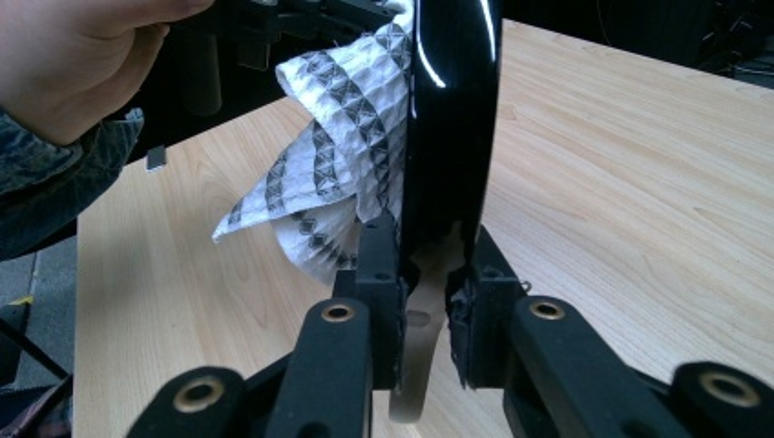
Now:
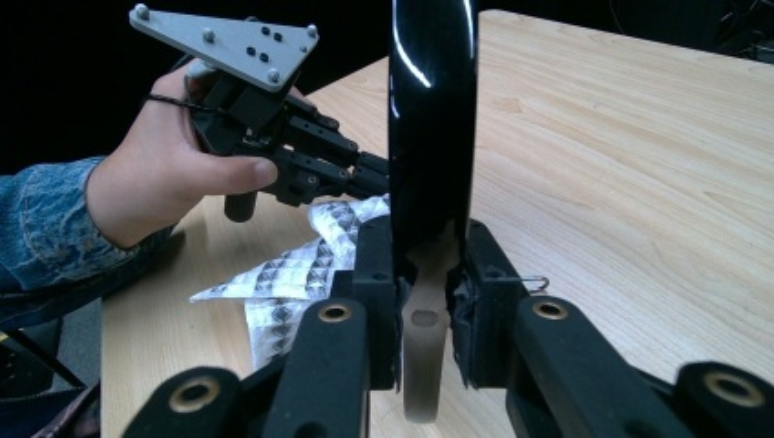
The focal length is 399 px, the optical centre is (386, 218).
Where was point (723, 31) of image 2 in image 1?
[705, 50]
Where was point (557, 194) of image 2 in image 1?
[551, 203]
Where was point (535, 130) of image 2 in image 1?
[529, 138]
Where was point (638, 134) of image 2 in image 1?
[630, 147]
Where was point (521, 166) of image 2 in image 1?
[515, 174]
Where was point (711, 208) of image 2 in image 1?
[700, 224]
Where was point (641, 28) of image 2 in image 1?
[628, 42]
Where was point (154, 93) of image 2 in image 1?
moved
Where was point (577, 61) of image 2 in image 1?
[572, 71]
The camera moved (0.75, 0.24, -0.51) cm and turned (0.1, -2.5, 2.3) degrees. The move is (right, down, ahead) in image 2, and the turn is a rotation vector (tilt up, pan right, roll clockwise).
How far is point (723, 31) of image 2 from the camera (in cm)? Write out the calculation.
Match in image 1: (705, 50)
Lens distortion: small
With the camera's turn undone = (705, 50) rotated by (-0.1, 2.5, -2.3) degrees = (727, 31)
Disparity in x = 727 - 723 = 4 px, too small to triangulate
Depth by eye ≈ 131.3 cm
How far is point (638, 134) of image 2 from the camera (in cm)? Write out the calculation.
Match in image 1: (630, 147)
Lens distortion: small
With the camera's turn undone = (630, 147) rotated by (-0.1, 2.5, -2.3) degrees = (651, 135)
Disparity in x = 651 - 638 = 13 px
Pixels from centre = 651 - 386 = 265 px
Depth = (focal length × move right - pixels from centre × move ahead) / disparity = (399 × 0.75 - 265 × (-0.51)) / 13 = (299.25 - (-135.15)) / 13 = 434.4 / 13 = 33.4 cm
